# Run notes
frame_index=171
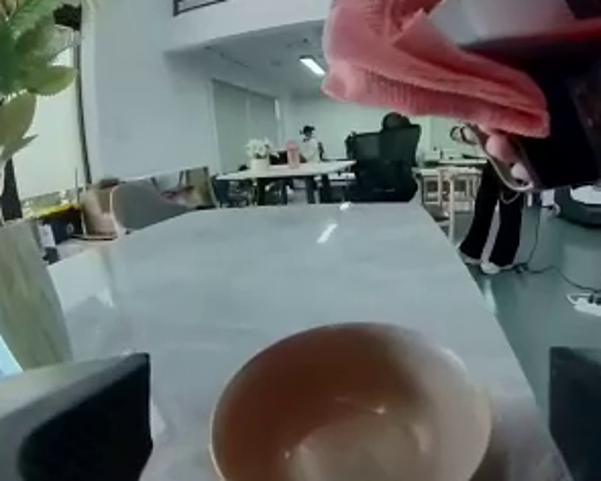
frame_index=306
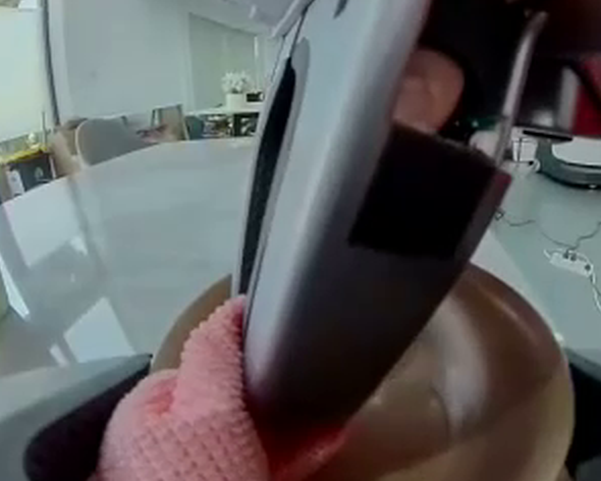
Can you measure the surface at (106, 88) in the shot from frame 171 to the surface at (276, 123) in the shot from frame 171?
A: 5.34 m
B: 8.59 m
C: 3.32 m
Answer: C
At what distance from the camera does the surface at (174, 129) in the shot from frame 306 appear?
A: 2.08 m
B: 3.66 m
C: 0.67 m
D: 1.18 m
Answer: B
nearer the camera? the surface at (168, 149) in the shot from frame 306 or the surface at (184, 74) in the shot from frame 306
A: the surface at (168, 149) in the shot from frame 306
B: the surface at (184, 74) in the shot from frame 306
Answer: A
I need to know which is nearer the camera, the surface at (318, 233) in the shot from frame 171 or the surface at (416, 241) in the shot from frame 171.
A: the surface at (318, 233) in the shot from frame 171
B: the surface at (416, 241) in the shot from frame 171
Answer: B
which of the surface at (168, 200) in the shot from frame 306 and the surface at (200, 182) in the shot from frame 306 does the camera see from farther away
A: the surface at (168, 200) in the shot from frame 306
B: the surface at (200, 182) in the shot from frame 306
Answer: B
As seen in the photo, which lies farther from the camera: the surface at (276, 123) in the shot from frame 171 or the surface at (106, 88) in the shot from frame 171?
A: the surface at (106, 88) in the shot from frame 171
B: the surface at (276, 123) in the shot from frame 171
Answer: B
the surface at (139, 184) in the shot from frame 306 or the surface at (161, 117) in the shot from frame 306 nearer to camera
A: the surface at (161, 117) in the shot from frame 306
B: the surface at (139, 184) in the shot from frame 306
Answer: B
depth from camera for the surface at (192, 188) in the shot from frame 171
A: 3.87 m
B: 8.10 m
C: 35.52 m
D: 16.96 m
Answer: A
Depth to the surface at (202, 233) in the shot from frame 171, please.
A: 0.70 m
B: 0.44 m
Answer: A
